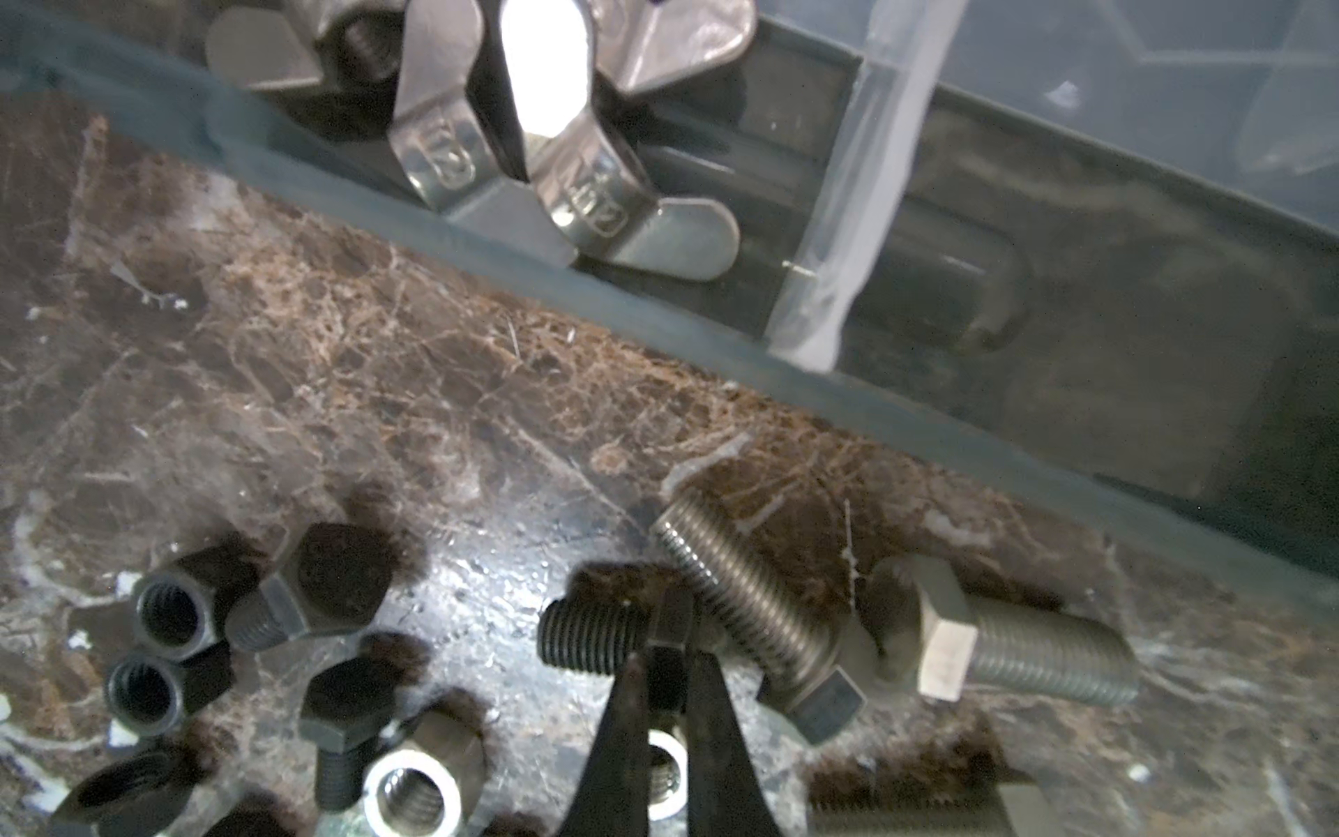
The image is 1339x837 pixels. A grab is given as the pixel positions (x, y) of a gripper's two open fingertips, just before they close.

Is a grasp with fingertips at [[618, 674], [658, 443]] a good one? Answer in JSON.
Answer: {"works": false, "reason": "slips"}

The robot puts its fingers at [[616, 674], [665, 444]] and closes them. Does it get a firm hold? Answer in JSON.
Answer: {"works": false, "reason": "slips"}

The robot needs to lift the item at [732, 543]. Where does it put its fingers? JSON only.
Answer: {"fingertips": [[749, 737], [872, 475]]}

